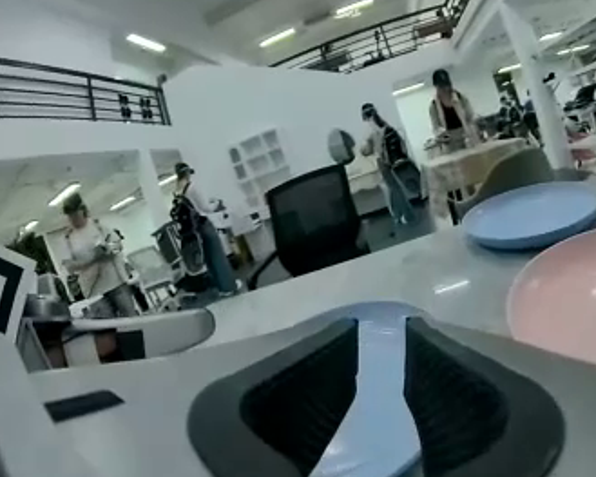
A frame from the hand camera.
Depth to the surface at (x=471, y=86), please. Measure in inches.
179.1 inches.
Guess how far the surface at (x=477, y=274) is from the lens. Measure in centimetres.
33.2 centimetres.
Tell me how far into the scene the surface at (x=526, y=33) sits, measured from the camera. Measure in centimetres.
193.6 centimetres.
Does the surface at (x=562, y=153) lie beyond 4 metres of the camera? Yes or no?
No.
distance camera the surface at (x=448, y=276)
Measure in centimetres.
36.7 centimetres.
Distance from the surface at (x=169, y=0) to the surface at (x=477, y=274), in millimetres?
8049 millimetres.
